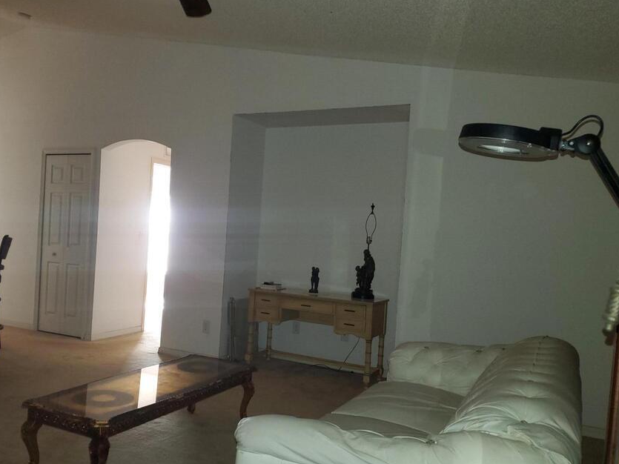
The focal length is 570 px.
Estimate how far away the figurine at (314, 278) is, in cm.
557.6
